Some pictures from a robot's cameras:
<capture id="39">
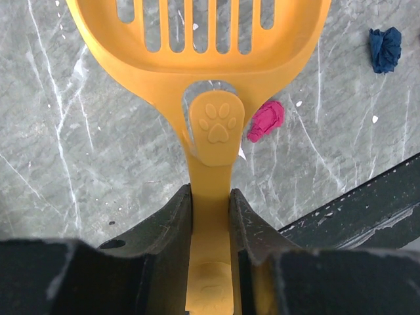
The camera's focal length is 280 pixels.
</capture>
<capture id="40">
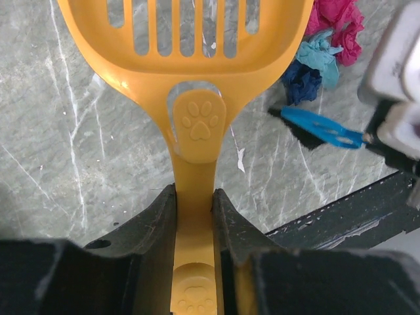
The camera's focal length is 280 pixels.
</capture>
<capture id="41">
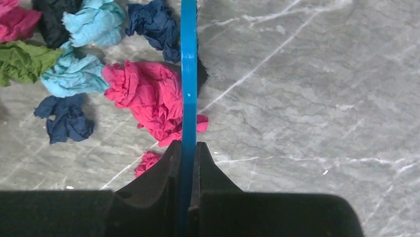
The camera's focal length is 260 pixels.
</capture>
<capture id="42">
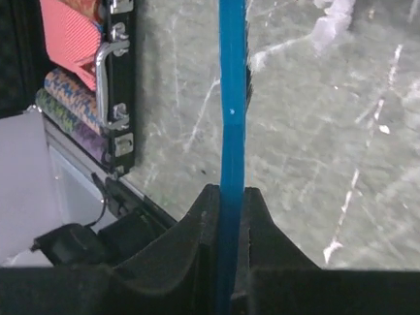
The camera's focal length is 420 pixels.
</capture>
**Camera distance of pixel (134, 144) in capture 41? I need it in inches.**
Looks like 10 in.

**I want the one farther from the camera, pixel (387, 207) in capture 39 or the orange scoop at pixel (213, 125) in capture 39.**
I'd go with pixel (387, 207) in capture 39.

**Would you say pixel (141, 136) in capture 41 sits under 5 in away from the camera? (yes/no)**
no

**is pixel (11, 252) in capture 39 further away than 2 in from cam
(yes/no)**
no

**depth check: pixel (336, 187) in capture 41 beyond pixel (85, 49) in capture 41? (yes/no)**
yes

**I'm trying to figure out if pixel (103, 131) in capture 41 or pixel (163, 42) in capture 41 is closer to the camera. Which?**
Pixel (163, 42) in capture 41.

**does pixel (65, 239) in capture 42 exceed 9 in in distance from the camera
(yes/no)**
yes

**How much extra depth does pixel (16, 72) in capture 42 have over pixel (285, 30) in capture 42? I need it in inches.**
Around 12 in deeper.

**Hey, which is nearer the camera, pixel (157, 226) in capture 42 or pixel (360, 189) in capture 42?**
Pixel (360, 189) in capture 42 is in front.

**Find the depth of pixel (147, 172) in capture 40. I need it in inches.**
That's 13 in.

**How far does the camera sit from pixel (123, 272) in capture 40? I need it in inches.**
Its depth is about 2 in.

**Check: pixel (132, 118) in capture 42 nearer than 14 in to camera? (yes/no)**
no

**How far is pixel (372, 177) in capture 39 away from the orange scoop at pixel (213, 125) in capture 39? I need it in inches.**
About 13 in apart.

